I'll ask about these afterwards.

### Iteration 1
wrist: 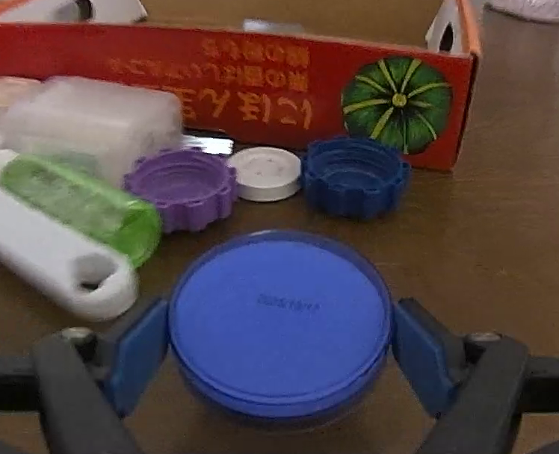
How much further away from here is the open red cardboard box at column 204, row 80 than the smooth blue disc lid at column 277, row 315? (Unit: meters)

0.168 m.

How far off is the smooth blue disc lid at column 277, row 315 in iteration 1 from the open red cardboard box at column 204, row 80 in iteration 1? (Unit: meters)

0.202 m.

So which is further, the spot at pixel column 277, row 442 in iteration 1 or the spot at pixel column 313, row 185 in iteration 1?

The spot at pixel column 313, row 185 in iteration 1.


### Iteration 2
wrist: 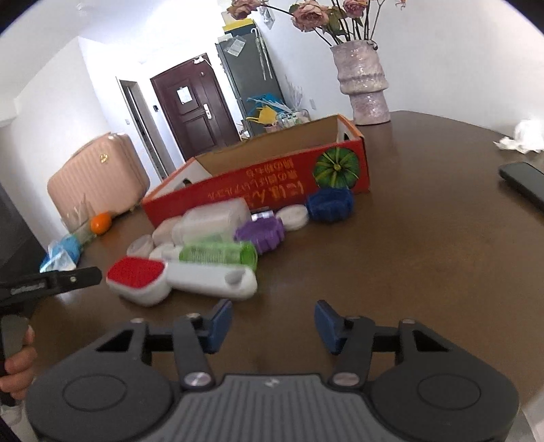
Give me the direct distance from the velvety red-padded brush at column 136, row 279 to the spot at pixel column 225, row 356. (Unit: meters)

0.150 m.

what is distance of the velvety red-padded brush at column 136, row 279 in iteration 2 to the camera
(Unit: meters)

0.253 m.

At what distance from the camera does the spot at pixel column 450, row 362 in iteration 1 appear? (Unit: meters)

0.099 m.

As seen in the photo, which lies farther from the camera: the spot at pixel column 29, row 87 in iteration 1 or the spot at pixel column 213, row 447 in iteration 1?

The spot at pixel column 29, row 87 in iteration 1.

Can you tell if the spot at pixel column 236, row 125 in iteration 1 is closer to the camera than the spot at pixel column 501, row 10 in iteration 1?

Yep.

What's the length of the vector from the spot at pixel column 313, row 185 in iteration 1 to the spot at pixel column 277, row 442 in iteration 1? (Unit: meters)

0.132 m.

